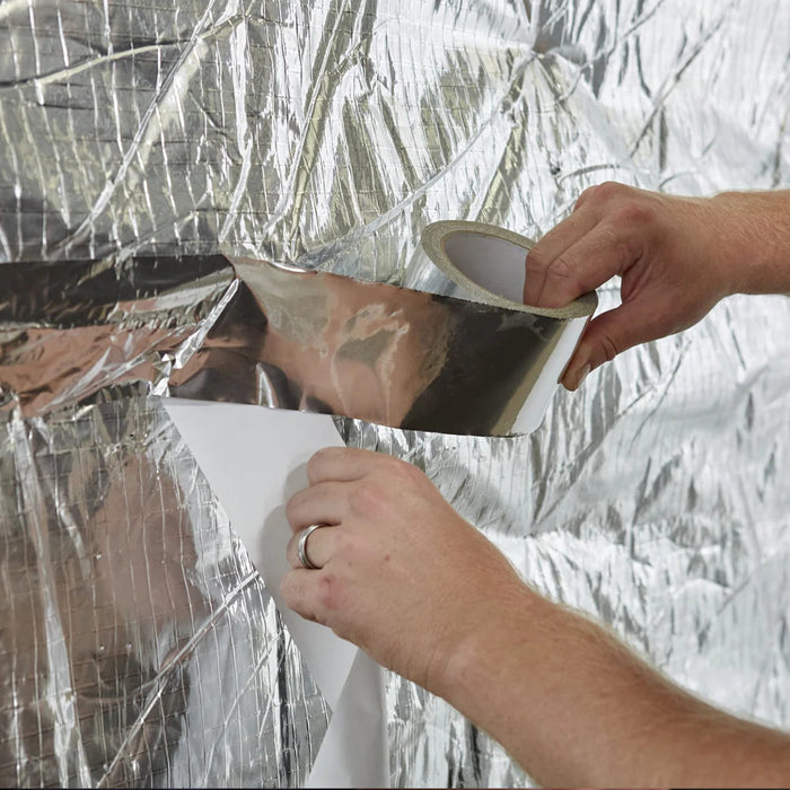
A gripper closing on the roll of aluminium foil tape needs an opening of about 7.6 centimetres.
The roll of aluminium foil tape is at a depth of 75.3 centimetres.
